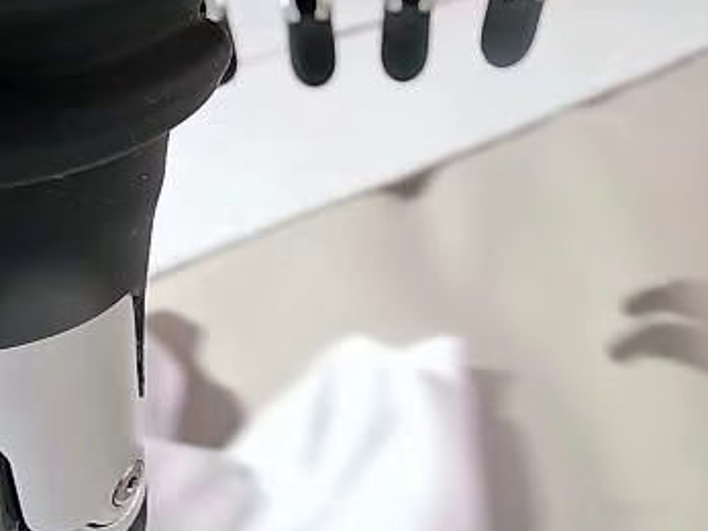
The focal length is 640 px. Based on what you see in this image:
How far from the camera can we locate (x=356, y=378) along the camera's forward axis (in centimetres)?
25.2

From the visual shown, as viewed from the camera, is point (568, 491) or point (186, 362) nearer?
point (568, 491)

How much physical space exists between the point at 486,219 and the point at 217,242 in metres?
0.161

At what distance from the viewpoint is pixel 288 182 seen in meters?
0.442

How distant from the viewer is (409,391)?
24.1cm

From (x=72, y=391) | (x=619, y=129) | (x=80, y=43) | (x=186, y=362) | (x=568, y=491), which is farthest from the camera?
(x=619, y=129)

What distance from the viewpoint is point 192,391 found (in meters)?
0.266

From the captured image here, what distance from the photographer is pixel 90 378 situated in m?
0.073

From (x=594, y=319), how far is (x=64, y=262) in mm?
232

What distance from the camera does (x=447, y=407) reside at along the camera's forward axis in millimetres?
231

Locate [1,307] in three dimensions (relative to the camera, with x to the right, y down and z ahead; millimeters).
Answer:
(-35, 4, 62)

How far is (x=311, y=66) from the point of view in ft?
0.553

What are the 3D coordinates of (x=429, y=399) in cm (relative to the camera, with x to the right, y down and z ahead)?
(2.7, 4.8, 23.6)

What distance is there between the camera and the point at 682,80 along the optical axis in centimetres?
45.7

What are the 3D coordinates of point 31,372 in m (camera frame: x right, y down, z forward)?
(-0.035, 0.012, 0.068)

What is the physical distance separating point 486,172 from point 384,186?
63mm

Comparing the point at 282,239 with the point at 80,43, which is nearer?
the point at 80,43

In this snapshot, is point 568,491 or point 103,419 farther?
point 568,491

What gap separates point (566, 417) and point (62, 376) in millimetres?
184

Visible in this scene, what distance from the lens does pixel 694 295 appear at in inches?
10.29

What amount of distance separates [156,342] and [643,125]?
32.1cm

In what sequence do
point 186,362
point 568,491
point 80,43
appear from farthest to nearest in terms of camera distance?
1. point 186,362
2. point 568,491
3. point 80,43
